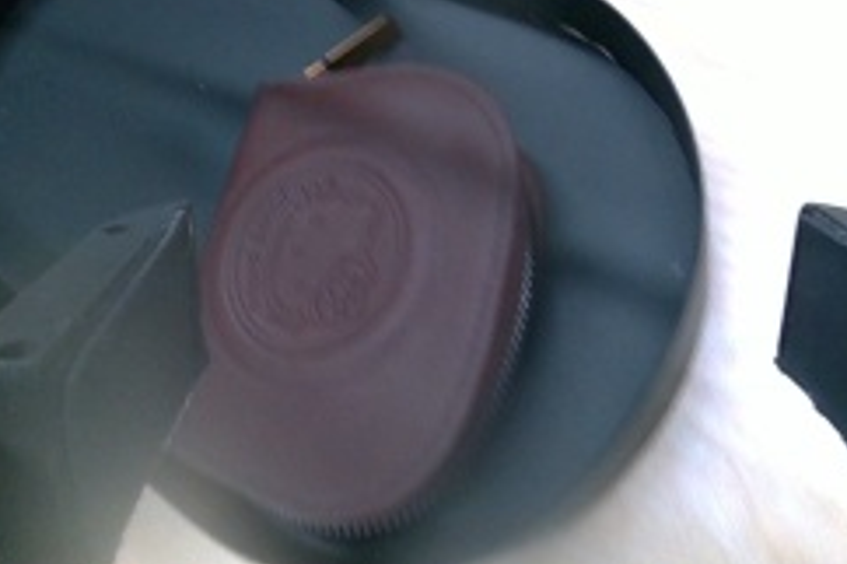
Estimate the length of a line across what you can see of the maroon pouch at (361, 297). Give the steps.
Real size: about 10.6 cm
Edges: (326, 526), (398, 66)
Apparent size = sqrt((398 - 326)^2 + (526 - 66)^2) = 466 px
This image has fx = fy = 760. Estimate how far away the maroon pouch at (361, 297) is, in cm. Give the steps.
Depth = focal length * real size / apparent size = 760 * 10.6 / 466 = 17.3 cm
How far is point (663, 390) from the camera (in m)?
0.163
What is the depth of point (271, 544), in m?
0.186
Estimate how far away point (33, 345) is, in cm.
6.7
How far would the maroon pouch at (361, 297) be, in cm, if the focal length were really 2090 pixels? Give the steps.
Depth = focal length * real size / apparent size = 2090 * 10.6 / 466 = 47.5 cm
